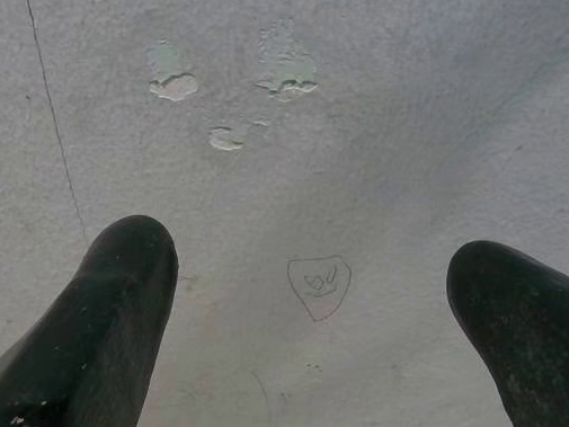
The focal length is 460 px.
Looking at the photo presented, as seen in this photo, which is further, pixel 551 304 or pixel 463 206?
pixel 463 206

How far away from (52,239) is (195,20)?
0.104 metres

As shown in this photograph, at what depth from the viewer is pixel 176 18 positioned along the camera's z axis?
13.9cm

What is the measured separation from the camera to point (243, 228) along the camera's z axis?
0.183 m

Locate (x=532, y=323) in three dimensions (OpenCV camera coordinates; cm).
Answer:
(4.0, 1.8, 7.3)

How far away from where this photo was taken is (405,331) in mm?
221

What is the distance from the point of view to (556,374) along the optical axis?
6.7cm

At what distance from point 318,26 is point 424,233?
0.306 ft

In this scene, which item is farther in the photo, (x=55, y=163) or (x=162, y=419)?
(x=162, y=419)

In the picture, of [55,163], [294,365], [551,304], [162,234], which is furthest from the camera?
[294,365]

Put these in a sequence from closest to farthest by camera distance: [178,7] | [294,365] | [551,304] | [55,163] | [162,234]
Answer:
[551,304] < [162,234] < [178,7] < [55,163] < [294,365]

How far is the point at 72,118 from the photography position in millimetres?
155

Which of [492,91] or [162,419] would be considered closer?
[492,91]

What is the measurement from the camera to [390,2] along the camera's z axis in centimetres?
13.8

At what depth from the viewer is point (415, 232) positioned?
0.187 metres

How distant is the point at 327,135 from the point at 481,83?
0.177 feet

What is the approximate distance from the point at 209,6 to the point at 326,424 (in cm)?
22.8

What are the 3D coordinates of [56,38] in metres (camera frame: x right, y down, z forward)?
(-0.069, -0.053, 0.141)

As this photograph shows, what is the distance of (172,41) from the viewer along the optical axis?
14.3 cm

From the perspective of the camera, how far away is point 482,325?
0.289 feet

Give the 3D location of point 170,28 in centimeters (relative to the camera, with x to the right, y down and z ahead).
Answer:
(-3.4, -5.6, 14.1)

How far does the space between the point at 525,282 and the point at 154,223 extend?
73 millimetres

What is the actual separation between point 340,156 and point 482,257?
0.082 m
